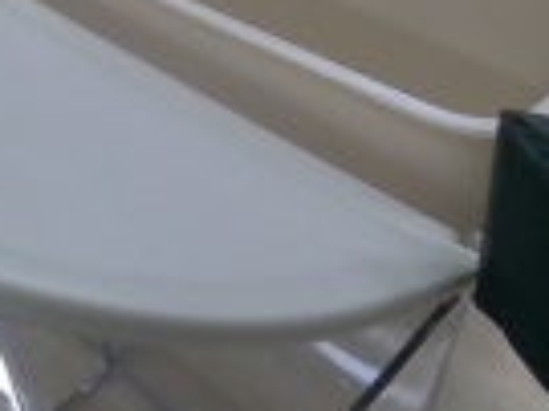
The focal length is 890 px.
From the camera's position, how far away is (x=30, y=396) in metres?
0.249

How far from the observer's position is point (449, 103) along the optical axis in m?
0.210

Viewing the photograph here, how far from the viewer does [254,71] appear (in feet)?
0.469

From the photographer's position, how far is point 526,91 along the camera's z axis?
0.192m

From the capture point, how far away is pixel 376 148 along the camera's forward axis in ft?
0.448

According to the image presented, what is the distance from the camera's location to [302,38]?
9.06 inches

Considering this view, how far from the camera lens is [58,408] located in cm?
24.7

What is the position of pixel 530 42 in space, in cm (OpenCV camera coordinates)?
(5.0, -3.3, 18.6)

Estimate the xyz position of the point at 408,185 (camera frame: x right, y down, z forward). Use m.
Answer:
(0.019, -0.003, 0.138)

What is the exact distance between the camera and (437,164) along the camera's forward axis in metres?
0.123

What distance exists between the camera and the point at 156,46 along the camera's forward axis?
0.156 meters
